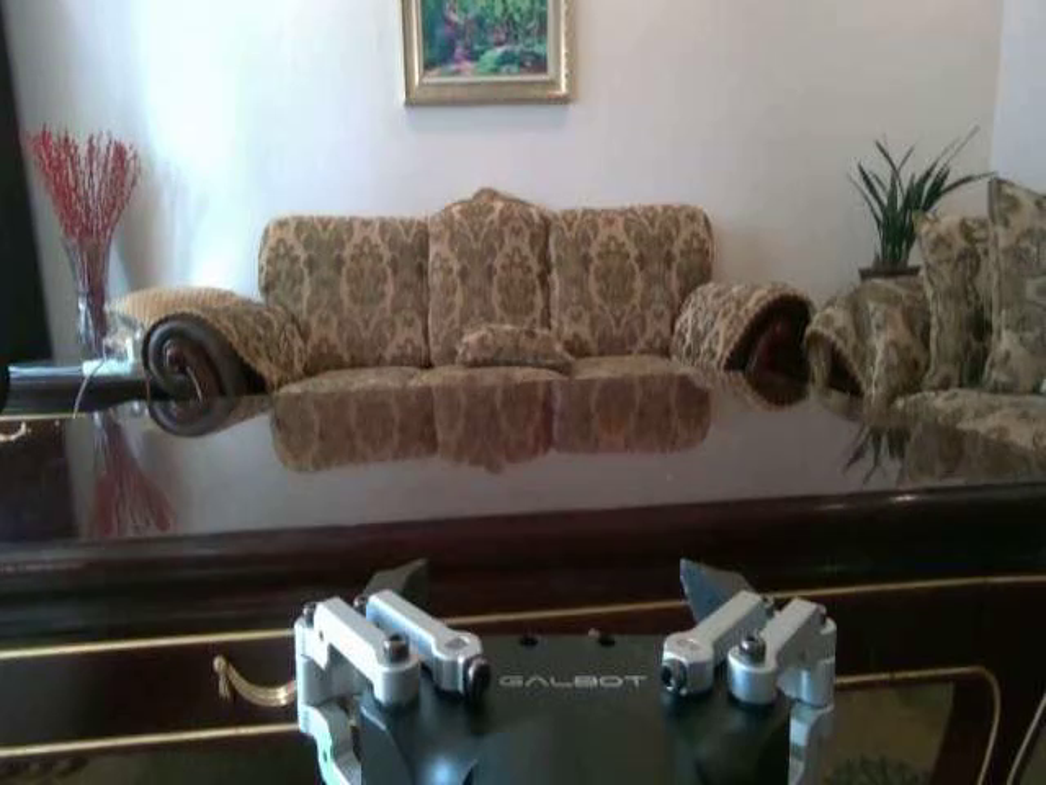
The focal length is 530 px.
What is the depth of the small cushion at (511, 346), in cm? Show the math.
True span ≈ 39.0 cm
Opposite edges: (460, 344), (564, 350)
Span in pixels = √((564 − 460)² + (350 − 344)²) = 104 px
Distance = focal length × true span ÷ span in pixels = 530 × 39.0 ÷ 104 = 198.8 cm
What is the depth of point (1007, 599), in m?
0.70
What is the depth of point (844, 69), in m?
2.69
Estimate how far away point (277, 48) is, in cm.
251.4
